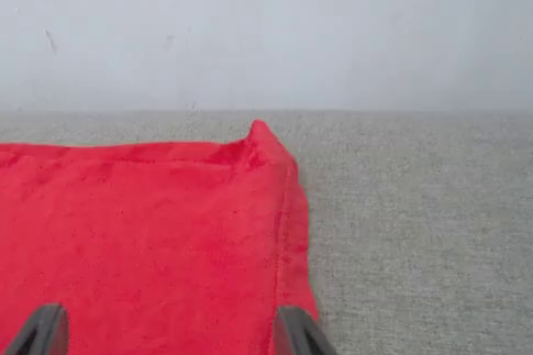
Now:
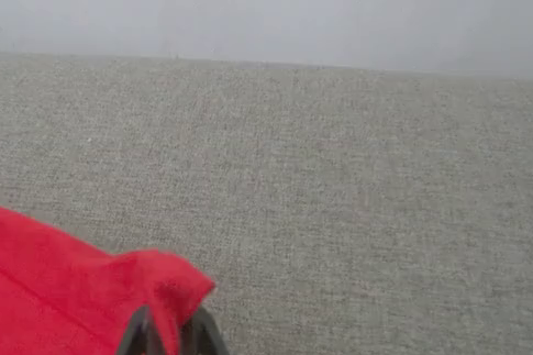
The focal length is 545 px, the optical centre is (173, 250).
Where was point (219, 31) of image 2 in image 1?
[230, 79]
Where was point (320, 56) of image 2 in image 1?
[324, 96]
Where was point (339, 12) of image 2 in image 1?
[338, 57]
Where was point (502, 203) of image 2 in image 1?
[477, 229]
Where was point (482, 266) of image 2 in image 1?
[457, 285]
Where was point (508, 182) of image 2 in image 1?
[483, 211]
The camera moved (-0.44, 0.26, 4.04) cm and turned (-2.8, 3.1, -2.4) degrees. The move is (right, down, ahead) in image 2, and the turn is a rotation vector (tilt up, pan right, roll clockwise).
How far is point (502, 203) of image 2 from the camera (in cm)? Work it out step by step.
Same point in image 1: (477, 229)
Lens distortion: small
With the camera's turn undone = (477, 229) rotated by (2.8, -3.1, 2.4) degrees = (441, 215)
Shift in x = 441 − 502 = -61 px
Pixels from centre = 441 − 173 = 268 px
Depth = (focal length × move right − pixels from centre × move ahead) / shift = (545 × (-0.44) − 268 × 4.04) / (-61) = (-239.8 − 1082.72) / (-61) = -1322.52 / (-61) = 21.7 cm
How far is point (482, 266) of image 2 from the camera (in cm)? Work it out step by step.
Same point in image 1: (457, 285)
Lens distortion: small
With the camera's turn undone = (457, 285) rotated by (2.8, -3.1, 2.4) degrees = (419, 269)
Shift in x = 419 − 482 = -63 px
Pixels from centre = 419 − 173 = 246 px
Depth = (focal length × move right − pixels from centre × move ahead) / shift = (545 × (-0.44) − 246 × 4.04) / (-63) = (-239.8 − 993.84) / (-63) = -1233.64 / (-63) = 19.6 cm
